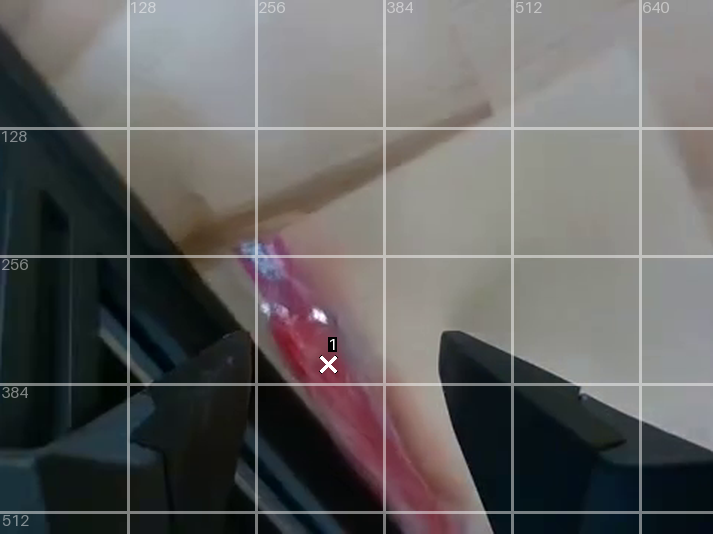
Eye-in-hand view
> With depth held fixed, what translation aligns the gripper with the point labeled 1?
0.004 meters left, then 0.018 meters down
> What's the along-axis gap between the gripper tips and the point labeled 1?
approximately 0.027 meters
